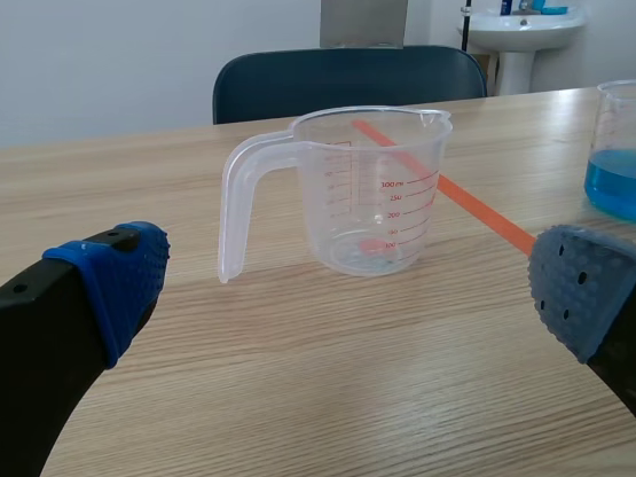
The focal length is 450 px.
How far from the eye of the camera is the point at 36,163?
0.507m

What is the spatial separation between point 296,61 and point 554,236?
70.1 cm

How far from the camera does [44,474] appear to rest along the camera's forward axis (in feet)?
0.552

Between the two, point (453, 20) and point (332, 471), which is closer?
point (332, 471)

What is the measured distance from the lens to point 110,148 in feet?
1.799

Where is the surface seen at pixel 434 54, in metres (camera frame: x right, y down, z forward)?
(0.189, -0.299, 0.742)

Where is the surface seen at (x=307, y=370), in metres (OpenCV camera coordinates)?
(-0.005, 0.063, 0.214)

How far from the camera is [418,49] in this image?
2.446 feet

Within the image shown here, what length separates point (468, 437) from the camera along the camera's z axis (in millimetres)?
179

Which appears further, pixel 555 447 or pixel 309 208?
pixel 309 208

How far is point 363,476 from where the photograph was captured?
6.52 inches

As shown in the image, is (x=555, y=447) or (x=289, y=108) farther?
(x=289, y=108)

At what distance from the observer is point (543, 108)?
2.144 feet

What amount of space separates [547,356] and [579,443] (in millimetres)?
50

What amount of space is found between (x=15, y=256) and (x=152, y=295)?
283 millimetres

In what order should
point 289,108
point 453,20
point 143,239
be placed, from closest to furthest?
point 143,239
point 289,108
point 453,20

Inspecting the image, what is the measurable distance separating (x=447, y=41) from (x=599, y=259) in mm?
2336

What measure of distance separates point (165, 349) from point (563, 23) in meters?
2.433

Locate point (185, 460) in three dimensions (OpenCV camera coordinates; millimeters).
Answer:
(-52, 87, 173)

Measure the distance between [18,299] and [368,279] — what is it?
22.7cm

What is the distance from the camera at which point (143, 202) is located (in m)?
0.398

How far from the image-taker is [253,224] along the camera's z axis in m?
0.354

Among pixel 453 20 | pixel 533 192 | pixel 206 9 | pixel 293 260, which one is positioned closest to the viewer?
pixel 293 260
